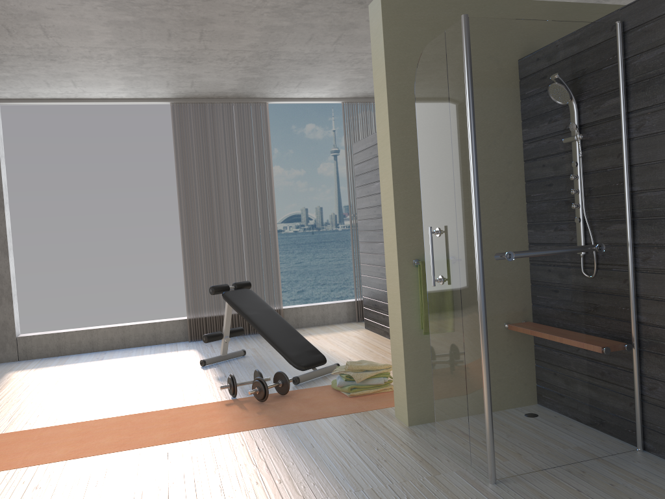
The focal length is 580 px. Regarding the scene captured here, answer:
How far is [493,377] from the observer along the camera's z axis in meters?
2.56

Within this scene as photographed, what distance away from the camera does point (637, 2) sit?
265 cm

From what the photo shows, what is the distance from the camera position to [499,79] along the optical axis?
2.55m

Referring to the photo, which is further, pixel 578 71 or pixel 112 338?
pixel 112 338

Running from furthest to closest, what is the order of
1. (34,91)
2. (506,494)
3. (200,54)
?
(34,91) → (200,54) → (506,494)

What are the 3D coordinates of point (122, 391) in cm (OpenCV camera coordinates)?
(-169, 114, 463)

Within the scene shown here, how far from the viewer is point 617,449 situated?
2.76 metres

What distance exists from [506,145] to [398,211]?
2.95 ft

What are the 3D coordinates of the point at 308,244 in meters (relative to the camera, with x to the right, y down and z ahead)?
(-1.53, -0.31, 37.19)

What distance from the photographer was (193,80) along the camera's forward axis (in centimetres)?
577

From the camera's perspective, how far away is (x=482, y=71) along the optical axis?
2526 mm

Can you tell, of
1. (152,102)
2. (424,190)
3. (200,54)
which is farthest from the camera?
(152,102)

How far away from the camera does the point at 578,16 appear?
366 centimetres

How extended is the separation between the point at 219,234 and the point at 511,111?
467 cm

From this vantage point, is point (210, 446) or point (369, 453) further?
point (210, 446)

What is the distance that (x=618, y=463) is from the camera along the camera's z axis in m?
2.70

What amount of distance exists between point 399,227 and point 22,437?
272 cm

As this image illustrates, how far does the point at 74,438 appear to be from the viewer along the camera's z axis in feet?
11.7

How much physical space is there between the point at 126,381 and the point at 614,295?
392 centimetres

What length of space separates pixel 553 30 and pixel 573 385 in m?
1.64

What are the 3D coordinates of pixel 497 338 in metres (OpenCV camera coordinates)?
(0.74, 0.40, 2.57)

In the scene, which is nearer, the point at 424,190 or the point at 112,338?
the point at 424,190

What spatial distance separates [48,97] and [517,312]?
18.0ft
